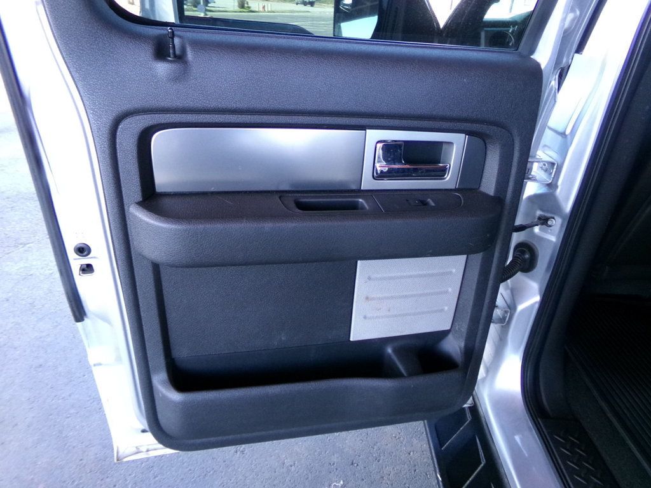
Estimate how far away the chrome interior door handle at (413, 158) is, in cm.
78.9
